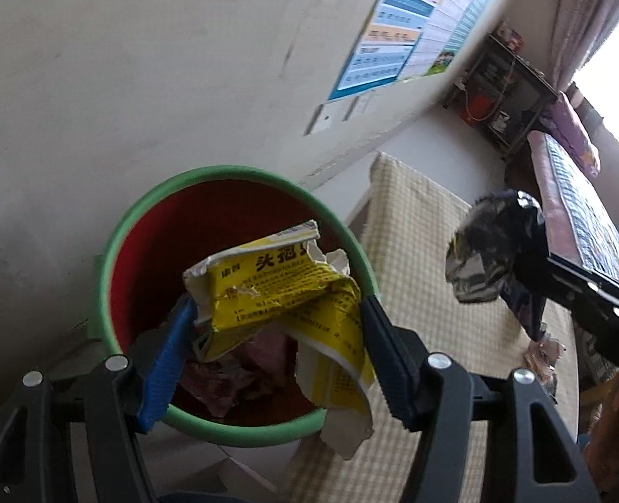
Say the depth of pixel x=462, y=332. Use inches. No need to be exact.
It's roughly 13 inches from the lens.
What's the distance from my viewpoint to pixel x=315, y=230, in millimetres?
128 millimetres, roughly.
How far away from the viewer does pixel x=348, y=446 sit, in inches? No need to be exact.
Somewhere near 5 inches.
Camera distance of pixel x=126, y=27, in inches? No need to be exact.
About 7 inches from the camera.
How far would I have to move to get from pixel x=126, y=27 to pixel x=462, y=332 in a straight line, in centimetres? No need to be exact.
Straight line: 47 centimetres.
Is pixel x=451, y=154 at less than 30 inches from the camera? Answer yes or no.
no
